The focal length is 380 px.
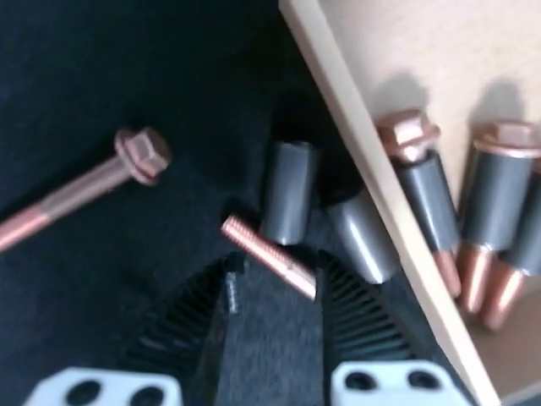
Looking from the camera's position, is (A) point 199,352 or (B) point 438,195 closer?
(A) point 199,352

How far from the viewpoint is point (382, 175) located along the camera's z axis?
9.9cm

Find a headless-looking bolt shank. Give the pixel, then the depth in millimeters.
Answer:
(269,256), 148 millimeters

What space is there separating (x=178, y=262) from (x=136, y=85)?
0.232 ft

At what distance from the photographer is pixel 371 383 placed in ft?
0.253

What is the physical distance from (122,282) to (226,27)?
108 mm

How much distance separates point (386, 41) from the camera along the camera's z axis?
0.443 feet

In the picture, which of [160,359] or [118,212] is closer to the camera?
[160,359]

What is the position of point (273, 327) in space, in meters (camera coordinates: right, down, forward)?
(-0.003, 0.056, 0.170)

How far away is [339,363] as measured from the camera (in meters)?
0.082

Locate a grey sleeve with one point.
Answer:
(289, 204)

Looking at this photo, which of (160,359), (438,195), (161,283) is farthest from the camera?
(161,283)

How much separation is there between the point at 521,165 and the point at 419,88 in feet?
0.144

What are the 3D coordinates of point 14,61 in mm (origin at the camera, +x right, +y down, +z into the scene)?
(-92, -49, 132)

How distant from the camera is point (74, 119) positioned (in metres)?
0.138

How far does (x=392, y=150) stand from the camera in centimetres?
12.9

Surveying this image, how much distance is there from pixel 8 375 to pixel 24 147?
10.6cm

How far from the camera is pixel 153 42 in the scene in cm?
13.3

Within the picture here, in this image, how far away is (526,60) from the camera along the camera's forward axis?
0.140m
